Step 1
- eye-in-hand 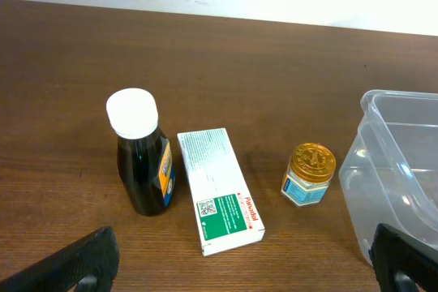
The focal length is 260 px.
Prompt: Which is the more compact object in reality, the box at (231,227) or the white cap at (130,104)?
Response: the white cap

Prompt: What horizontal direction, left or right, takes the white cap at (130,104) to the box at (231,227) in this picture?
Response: right

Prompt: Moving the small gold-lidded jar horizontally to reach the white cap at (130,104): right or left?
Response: left

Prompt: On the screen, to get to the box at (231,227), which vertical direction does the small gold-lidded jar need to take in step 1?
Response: down

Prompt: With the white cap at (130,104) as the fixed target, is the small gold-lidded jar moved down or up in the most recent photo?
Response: up

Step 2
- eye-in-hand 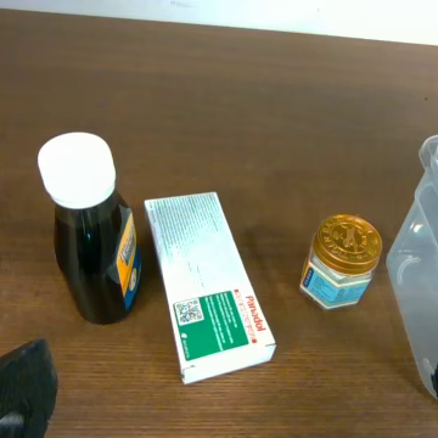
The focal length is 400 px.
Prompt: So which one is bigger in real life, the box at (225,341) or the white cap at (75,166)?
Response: the box

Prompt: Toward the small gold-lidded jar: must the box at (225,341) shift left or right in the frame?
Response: right

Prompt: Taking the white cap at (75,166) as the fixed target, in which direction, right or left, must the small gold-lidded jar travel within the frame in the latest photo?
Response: left

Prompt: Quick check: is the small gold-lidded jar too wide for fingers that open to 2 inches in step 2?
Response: no

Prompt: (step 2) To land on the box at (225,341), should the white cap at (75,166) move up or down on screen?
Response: down

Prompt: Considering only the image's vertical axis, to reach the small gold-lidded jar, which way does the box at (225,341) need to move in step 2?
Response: up

